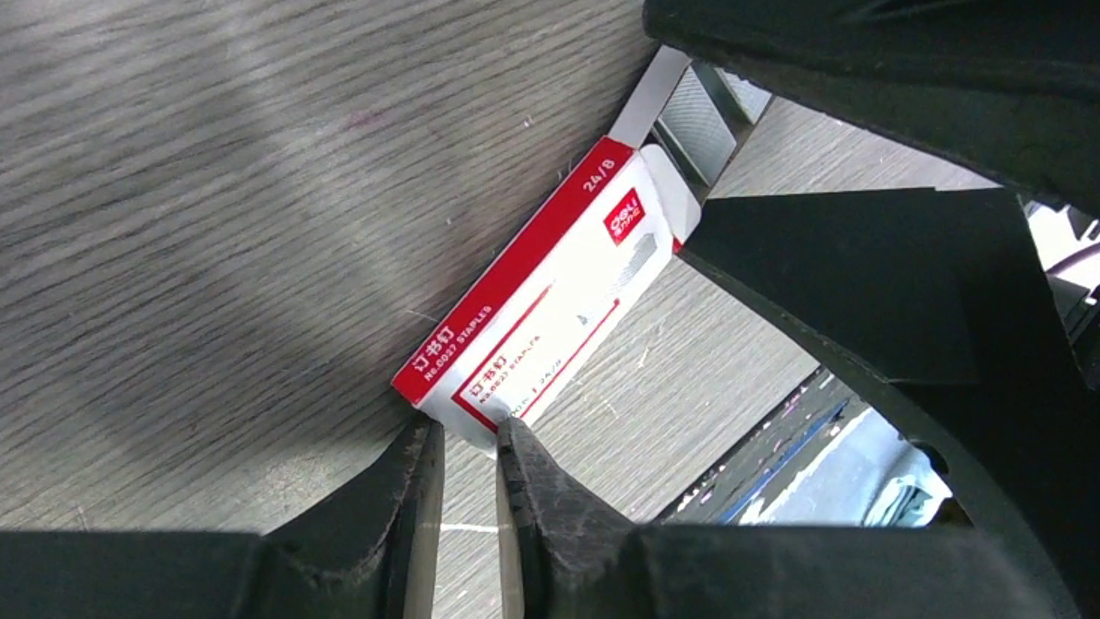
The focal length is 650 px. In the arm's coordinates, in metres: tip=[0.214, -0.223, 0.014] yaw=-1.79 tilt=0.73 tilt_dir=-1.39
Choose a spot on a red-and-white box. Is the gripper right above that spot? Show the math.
Red-and-white box: at (514, 340)
Spot straight below the gripper: (447, 413)
Offset right in the image: about 0.008 m
Offset up in the image: about 0.024 m
Image right, in the arm's axes = (cos(yaw), sin(yaw)) = (cos(-1.79), sin(-1.79)) = (-0.217, -0.976)
Image up, in the arm's axes = (-sin(yaw), cos(yaw)) = (0.976, -0.217)
Move = offset right * image right + offset up * image up = 0.008 * (-0.217, -0.976) + 0.024 * (0.976, -0.217) = (0.022, -0.013) m
Goal = tip + move = (0.214, -0.223) + (0.022, -0.013) = (0.236, -0.236) m
Distance to move = sqrt(0.022^2 + (-0.013)^2) = 0.026 m
Lined up (within 0.02 m)? 0.026 >= 0.02, so no
